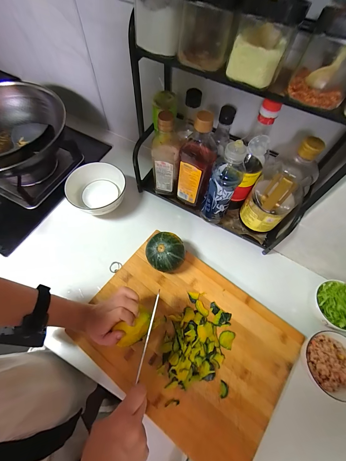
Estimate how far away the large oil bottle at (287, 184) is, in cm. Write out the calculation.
Opposite edges: (311, 136), (255, 232)
Physical size: about 23.6 cm
Size in the image = sqrt((311 - 255)^2 + (232 - 136)^2) = 111 px
Focal length: about 210 px
Distance = focal length * physical size / size in the image = 210 * 23.6 / 111 = 44.6 cm
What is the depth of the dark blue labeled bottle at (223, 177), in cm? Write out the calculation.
Opposite edges: (243, 141), (204, 219)
Physical size: about 19.8 cm
Size in the image = sqrt((243 - 204)^2 + (219 - 141)^2) = 87 px
Distance = focal length * physical size / size in the image = 210 * 19.8 / 87 = 47.8 cm
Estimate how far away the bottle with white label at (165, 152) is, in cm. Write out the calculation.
Opposite edges: (169, 111), (160, 193)
Physical size: about 19.3 cm
Size in the image = sqrt((169 - 160)^2 + (193 - 111)^2) = 82 px
Distance = focal length * physical size / size in the image = 210 * 19.3 / 82 = 49.4 cm
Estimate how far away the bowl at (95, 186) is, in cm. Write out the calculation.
Opposite edges: (64, 189), (125, 189)
Physical size: about 16.5 cm
Size in the image = 125 - 64 = 61 px
Distance = focal length * physical size / size in the image = 210 * 16.5 / 61 = 56.8 cm
